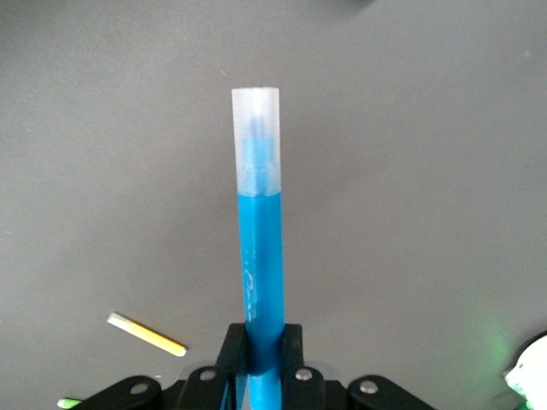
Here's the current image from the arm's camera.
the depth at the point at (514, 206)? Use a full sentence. Along the camera's viewing axis, the point at (514, 206) is 47.4 centimeters out.
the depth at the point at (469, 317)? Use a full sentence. Along the camera's viewing axis, the point at (469, 317) is 57.3 centimeters out.
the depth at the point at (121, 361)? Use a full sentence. Along the camera's viewing axis, the point at (121, 361) is 65.7 centimeters out.
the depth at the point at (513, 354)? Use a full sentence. Along the camera's viewing axis, the point at (513, 354) is 61.2 centimeters out.
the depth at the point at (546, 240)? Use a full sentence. Along the camera's viewing axis, the point at (546, 240) is 49.7 centimeters out.
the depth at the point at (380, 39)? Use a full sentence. Along the camera's viewing axis, the point at (380, 39) is 38.5 centimeters out.
